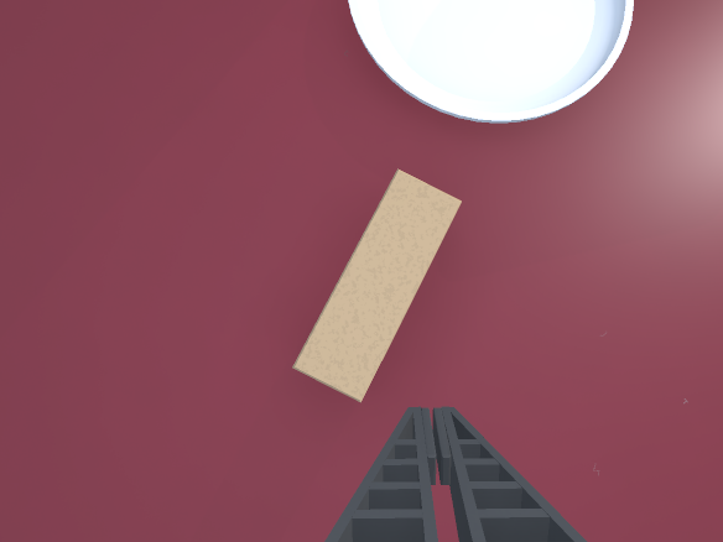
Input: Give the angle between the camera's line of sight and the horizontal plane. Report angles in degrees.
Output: 80
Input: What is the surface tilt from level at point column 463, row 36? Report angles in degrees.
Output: 0
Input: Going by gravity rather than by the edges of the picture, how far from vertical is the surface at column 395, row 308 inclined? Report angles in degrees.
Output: 90
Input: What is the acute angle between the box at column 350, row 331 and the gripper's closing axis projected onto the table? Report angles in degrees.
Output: 63
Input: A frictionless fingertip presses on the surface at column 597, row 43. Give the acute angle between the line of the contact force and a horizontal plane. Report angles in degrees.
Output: 67
